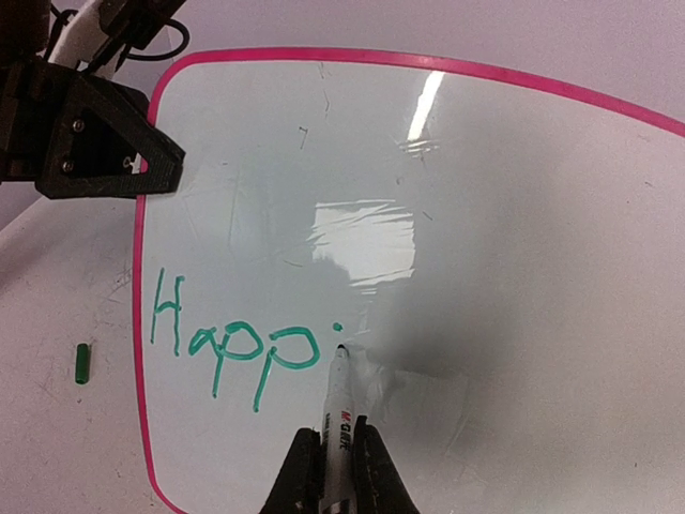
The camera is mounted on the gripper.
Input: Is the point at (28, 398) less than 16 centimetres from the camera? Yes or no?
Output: No
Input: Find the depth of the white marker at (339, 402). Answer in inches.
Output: 4 inches
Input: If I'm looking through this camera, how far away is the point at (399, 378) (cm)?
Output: 14 centimetres
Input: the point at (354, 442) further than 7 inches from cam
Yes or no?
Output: No
